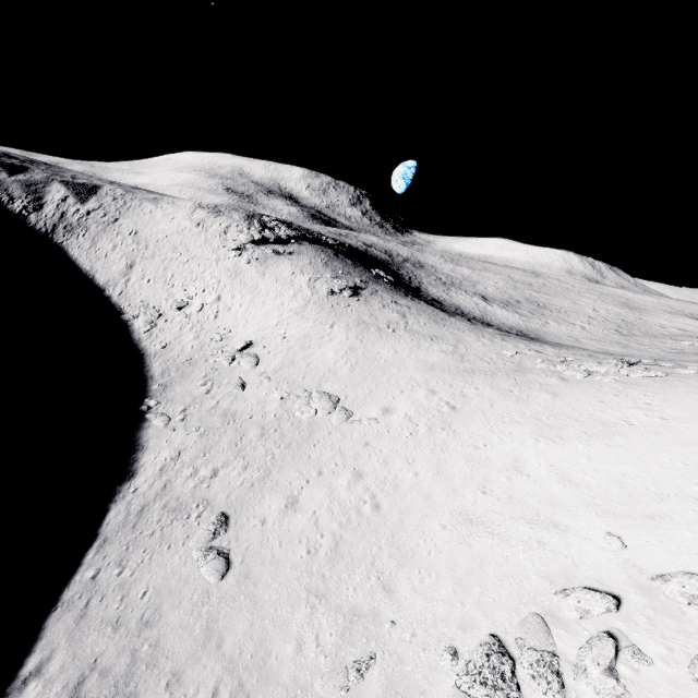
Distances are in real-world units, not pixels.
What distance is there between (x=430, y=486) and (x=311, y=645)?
23.7 ft

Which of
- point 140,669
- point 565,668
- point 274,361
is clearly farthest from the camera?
point 274,361

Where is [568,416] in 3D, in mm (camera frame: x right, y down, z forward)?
(10705, 3267, 17000)

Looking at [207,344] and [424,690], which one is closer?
[424,690]

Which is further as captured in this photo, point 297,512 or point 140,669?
point 297,512

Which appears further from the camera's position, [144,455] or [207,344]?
[207,344]

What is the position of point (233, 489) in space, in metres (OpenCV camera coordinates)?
(-5.54, 6.74, 16.80)

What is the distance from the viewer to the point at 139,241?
38.5m

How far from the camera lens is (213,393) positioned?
25.2 m

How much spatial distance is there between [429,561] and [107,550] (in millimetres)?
12240

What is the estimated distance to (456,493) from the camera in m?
14.1

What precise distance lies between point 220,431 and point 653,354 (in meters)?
39.1

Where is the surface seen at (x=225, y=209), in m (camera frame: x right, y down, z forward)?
(-16.93, -19.01, 47.72)

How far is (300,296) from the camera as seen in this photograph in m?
36.6

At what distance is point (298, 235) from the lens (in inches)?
1800

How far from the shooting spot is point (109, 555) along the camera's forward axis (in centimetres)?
1332

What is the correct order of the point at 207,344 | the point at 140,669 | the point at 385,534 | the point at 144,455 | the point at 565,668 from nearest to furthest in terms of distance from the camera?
the point at 565,668, the point at 140,669, the point at 385,534, the point at 144,455, the point at 207,344

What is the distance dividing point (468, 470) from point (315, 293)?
85.6ft

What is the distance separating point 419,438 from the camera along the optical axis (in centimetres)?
1838

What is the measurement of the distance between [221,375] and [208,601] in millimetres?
17779

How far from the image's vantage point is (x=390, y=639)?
940cm

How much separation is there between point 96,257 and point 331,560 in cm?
3830

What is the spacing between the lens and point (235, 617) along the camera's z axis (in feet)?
35.5
